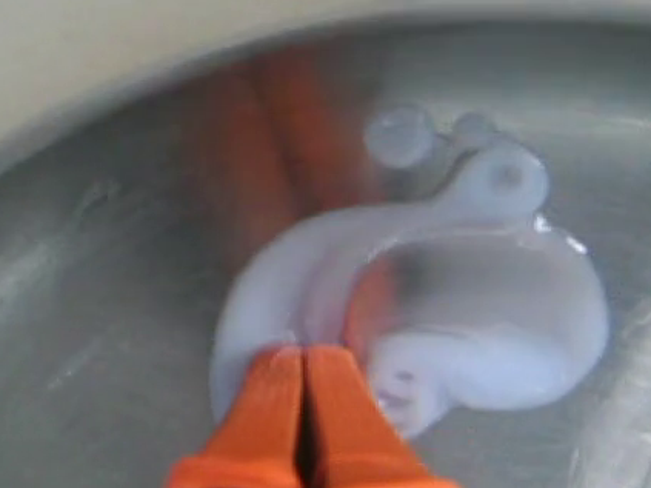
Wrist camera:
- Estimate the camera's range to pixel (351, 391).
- Around 0.102 metres.
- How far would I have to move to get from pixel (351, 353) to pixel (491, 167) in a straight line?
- Around 0.036 metres.
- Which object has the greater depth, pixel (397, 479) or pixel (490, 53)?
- Pixel (490, 53).
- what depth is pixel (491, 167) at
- Around 0.111 metres.
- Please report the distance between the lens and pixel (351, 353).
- Around 0.119 metres.
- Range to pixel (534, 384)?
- Around 0.122 metres.
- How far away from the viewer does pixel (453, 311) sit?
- Around 0.118 metres.
